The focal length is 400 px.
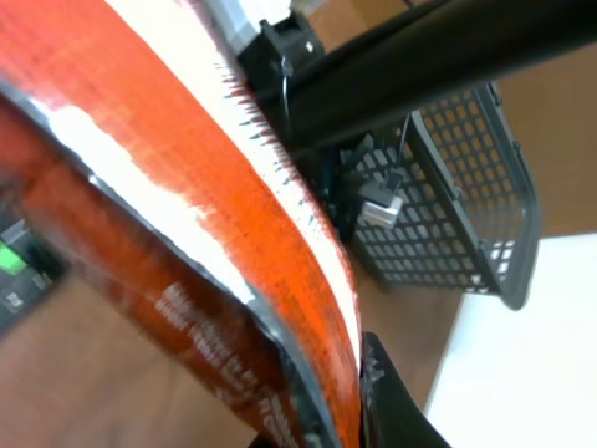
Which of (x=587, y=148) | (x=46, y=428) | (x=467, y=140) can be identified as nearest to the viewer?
(x=46, y=428)

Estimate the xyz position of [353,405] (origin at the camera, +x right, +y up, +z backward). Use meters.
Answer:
(0.009, -0.029, -0.064)

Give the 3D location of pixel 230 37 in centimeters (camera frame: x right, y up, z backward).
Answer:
(-6.6, 18.4, -40.4)

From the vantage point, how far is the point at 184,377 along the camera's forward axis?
534 mm

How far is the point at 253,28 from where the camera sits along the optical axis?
1.254 ft

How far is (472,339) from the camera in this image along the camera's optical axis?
0.967 meters

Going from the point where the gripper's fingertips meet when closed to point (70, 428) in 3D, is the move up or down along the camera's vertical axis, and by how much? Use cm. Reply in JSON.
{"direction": "down", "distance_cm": 18.3}

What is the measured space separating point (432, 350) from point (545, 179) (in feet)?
1.703

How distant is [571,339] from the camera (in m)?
0.813

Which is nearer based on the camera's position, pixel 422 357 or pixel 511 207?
pixel 511 207

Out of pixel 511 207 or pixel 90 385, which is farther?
pixel 511 207

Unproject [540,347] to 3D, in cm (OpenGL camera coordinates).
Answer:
(53.4, -27.3, -84.1)

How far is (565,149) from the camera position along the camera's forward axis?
2.928 feet

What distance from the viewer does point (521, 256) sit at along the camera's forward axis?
674mm

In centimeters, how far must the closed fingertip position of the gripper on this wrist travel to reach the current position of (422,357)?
86.0

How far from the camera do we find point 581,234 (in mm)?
1016

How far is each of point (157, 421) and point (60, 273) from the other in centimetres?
21.0

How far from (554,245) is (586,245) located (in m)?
0.081

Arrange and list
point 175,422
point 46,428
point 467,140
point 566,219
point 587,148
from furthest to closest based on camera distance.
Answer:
point 566,219 > point 587,148 > point 467,140 > point 175,422 > point 46,428

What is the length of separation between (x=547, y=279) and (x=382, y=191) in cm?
75.8

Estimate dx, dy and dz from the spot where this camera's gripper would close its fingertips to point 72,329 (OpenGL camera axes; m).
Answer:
(-0.254, -0.081, -0.369)

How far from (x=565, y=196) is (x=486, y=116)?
1.556ft

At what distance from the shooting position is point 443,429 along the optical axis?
0.829 metres

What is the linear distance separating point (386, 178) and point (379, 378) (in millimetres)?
516

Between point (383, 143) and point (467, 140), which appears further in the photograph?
point (467, 140)

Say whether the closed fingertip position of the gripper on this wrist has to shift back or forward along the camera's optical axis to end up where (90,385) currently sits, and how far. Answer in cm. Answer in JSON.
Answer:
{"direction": "forward", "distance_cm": 37.2}

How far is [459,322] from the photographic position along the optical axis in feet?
3.271
